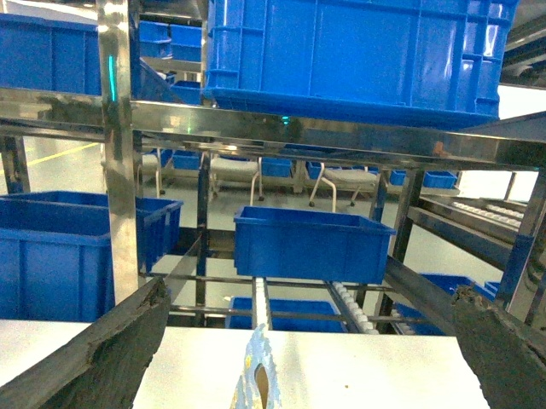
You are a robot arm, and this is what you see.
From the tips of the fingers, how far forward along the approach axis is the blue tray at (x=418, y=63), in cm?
The fingertips would come level with the blue tray at (x=418, y=63) after a forward move of 41.6 cm.
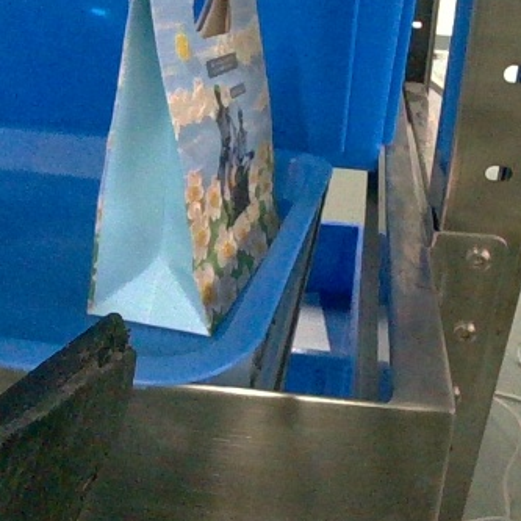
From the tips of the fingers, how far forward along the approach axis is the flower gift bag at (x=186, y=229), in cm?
The fingertips would come level with the flower gift bag at (x=186, y=229) after a forward move of 13.7 cm.
